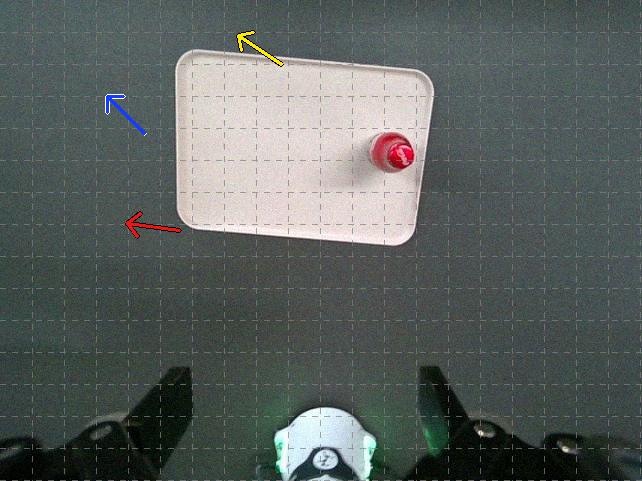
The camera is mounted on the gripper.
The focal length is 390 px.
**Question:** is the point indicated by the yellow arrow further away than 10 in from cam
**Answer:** Yes

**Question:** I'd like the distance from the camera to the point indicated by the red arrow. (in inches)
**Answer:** 24.5 in

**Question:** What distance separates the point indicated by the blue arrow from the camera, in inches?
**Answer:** 22.5 in

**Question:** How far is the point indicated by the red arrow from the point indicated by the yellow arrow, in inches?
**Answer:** 13.4 in

